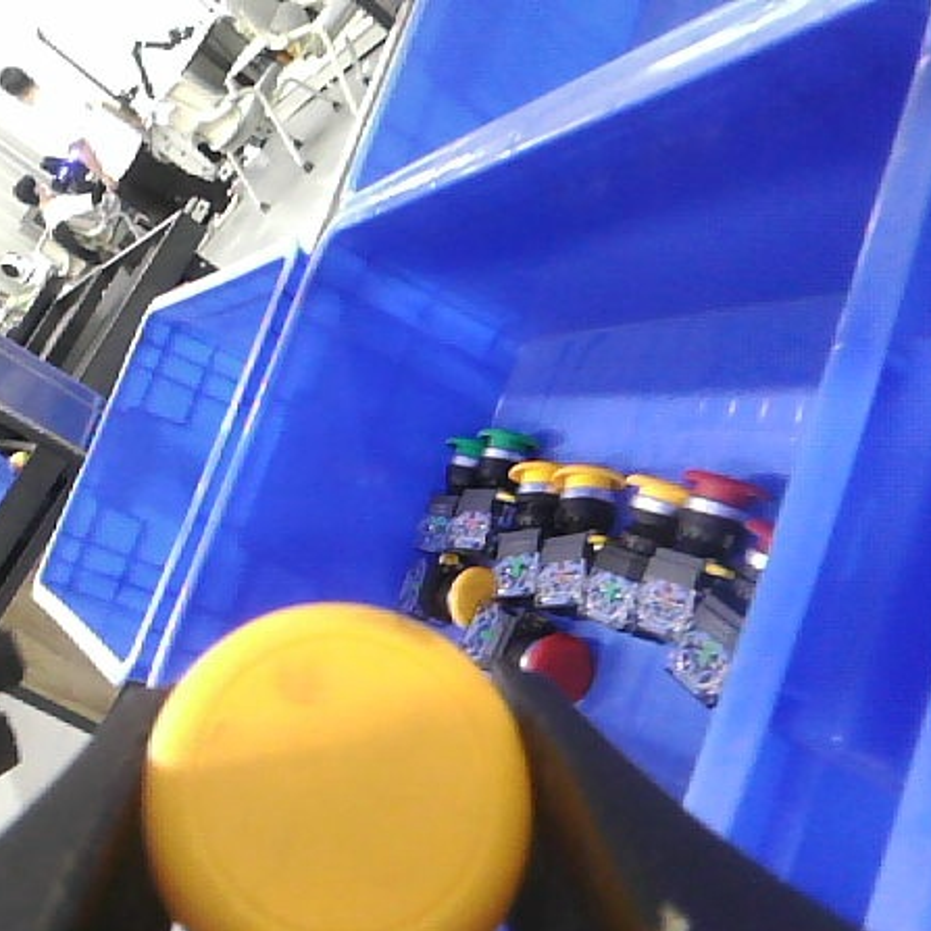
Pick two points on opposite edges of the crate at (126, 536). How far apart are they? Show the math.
Physical size ≈ 32.0 cm
Edges: (83, 646), (229, 272)
Size in the image = √((229 - 83)² + (646 - 272)²) = 401 px
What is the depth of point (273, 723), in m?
0.101
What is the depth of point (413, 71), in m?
0.655
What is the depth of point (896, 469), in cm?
25.0
